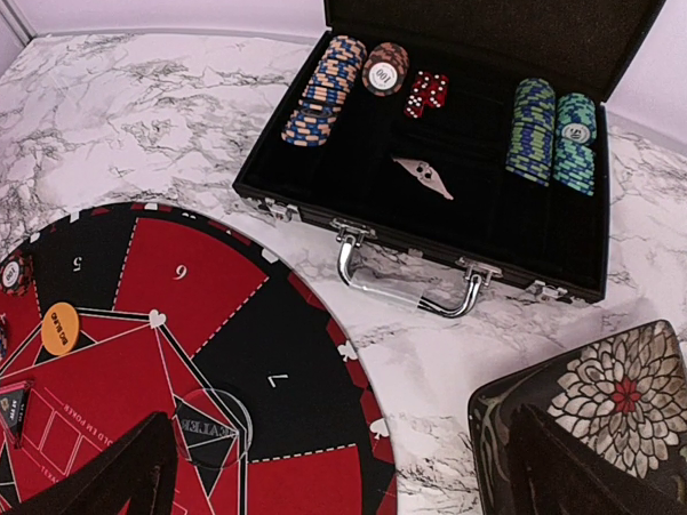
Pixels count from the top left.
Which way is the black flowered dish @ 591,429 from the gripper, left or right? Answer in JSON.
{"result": "right"}
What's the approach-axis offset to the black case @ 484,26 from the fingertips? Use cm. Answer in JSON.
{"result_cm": 30.5}
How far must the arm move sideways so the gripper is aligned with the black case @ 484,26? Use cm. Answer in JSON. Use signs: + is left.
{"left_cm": -13.5}
